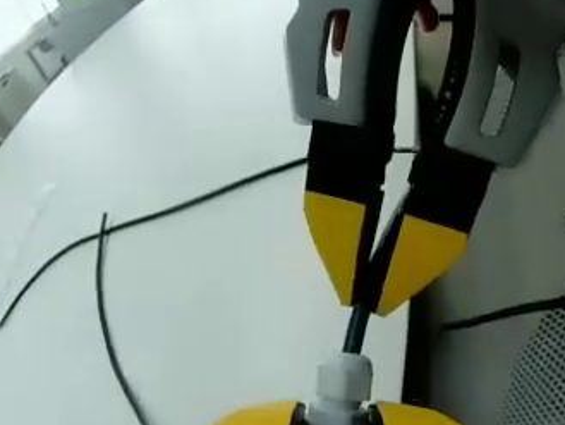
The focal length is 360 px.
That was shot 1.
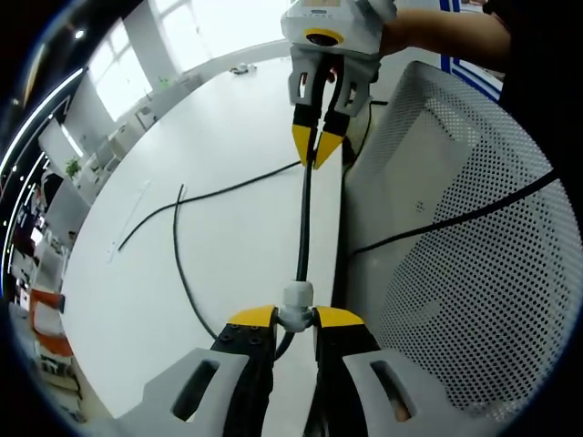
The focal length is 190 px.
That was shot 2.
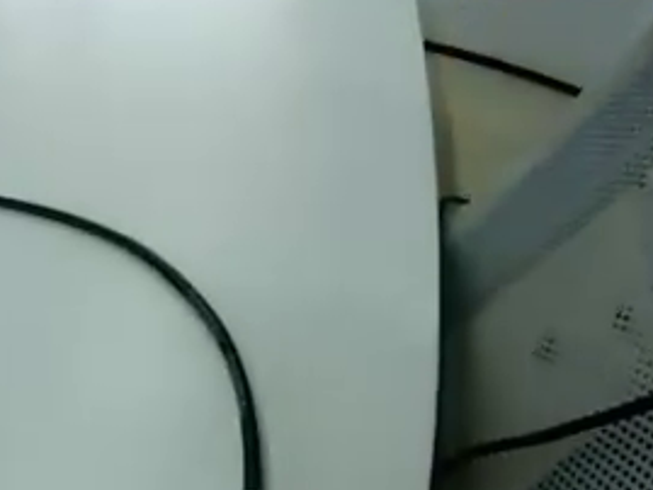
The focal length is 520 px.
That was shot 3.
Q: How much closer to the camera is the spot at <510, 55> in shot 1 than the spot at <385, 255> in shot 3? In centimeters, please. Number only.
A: 17.9
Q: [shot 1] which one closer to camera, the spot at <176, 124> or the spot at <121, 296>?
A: spot at <121, 296>
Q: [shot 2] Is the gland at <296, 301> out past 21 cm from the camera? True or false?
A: False.
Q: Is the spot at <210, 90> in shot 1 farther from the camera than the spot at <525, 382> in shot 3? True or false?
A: True.
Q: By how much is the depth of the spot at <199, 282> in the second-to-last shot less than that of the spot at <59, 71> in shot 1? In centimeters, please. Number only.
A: 229.0
